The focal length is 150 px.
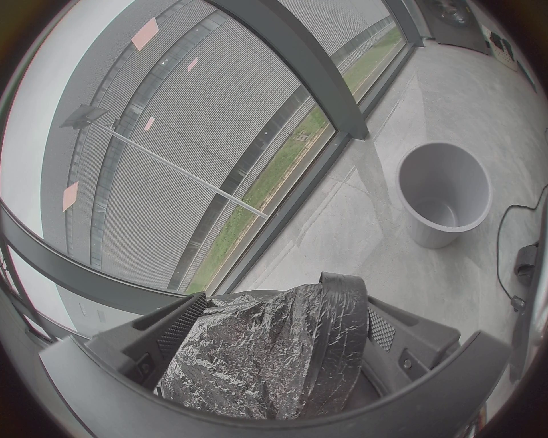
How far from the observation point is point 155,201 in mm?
515

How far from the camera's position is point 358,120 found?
561 millimetres

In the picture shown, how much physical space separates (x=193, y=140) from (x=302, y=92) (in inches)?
20.39

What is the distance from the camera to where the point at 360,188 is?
0.574 m

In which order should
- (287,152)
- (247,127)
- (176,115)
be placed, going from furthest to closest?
(287,152) → (247,127) → (176,115)

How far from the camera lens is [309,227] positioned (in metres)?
0.689

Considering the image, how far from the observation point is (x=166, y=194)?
0.524 meters

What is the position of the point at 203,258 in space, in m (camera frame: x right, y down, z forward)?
(-0.393, 0.211, 0.763)

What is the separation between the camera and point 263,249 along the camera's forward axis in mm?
816

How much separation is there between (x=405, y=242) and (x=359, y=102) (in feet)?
2.741

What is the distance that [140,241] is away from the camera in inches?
21.82

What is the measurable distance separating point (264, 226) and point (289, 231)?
15.4cm

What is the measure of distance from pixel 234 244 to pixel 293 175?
0.499 meters

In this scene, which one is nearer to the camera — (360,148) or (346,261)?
(346,261)

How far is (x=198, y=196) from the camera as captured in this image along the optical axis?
593mm

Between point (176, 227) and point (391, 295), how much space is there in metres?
0.878

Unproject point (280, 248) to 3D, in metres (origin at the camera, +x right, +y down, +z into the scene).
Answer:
(0.034, 0.145, 0.761)

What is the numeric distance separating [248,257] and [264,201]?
1.101 ft

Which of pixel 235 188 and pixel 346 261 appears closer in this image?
pixel 346 261

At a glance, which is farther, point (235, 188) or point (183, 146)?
point (235, 188)

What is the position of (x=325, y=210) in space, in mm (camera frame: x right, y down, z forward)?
(236, -45, 661)

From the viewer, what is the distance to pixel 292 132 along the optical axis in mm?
629

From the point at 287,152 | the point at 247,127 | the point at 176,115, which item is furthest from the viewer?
the point at 287,152
